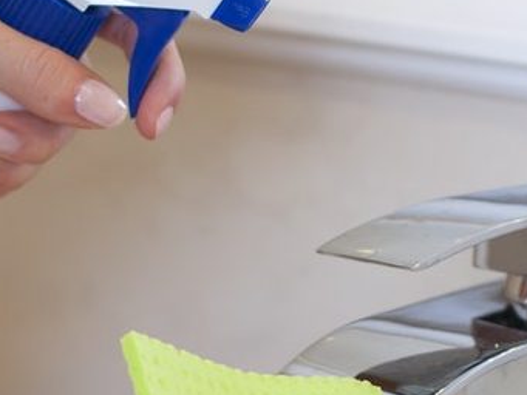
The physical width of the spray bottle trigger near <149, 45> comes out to 1.9 centimetres.
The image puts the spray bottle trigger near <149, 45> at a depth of 92.7 centimetres.
